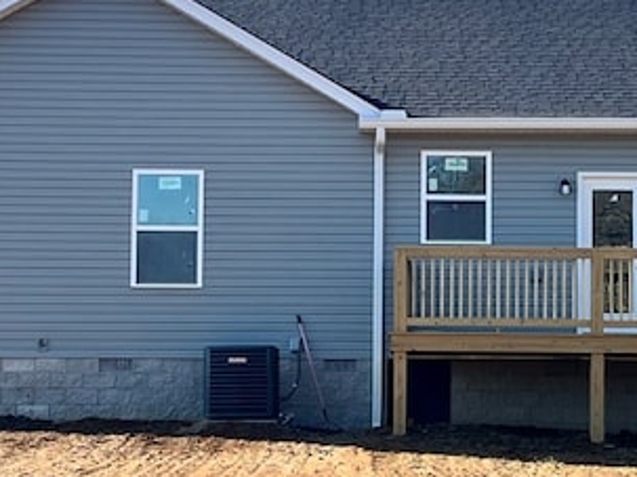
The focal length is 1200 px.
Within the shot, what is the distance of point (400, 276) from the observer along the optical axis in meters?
12.2

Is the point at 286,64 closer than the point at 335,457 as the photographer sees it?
No

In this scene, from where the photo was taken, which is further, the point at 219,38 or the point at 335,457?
the point at 219,38

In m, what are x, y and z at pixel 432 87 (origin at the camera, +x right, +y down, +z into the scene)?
(1.29, -1.72, 13.63)

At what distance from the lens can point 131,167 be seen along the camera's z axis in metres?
13.4

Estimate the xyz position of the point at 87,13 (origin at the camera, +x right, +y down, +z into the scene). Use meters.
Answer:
(-2.55, -2.49, 13.54)

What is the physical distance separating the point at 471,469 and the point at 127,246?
494 centimetres

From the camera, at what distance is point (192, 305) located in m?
13.3

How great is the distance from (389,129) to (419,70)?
1209 millimetres

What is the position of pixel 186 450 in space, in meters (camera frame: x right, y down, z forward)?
(-1.23, 1.99, 11.47)

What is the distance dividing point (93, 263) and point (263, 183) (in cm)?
204

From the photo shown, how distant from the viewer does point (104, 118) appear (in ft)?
44.2

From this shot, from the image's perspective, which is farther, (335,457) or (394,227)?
(394,227)

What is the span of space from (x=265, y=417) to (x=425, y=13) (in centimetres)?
572

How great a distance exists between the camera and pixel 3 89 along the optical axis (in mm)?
13529

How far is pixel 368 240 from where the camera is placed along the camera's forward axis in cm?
1325

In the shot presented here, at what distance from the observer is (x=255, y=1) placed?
51.6 ft

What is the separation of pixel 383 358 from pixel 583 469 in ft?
10.6

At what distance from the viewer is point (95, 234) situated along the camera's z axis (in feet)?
44.0

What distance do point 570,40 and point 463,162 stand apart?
2.48 metres

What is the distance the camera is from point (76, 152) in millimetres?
13468
